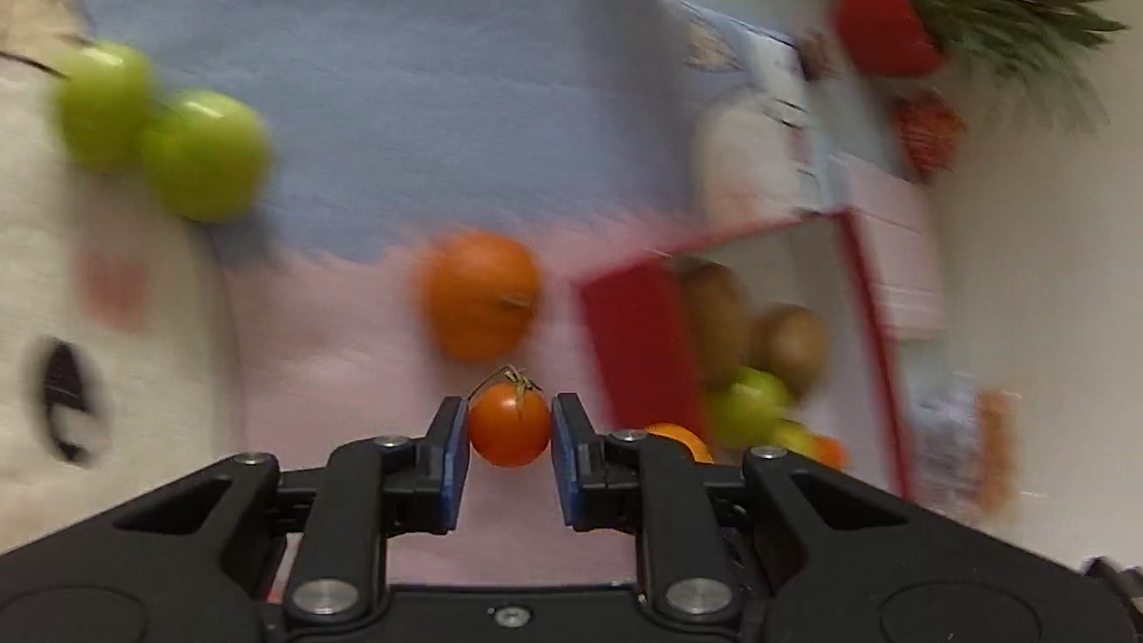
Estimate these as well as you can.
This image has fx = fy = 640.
Query: is the larger orange seen at x=481, y=294 narrow enough for a gripper opening of 3 cm?
Result: No.
Query: In the camera's frame, what displacement brings the larger orange seen at x=481, y=294 to where the red-rimmed box seen at x=624, y=336 is? Give left/right, up/down and forward/back. In cm, please. Use signs: + is right and up and forward.
Result: 6.7, -2.3, 4.6
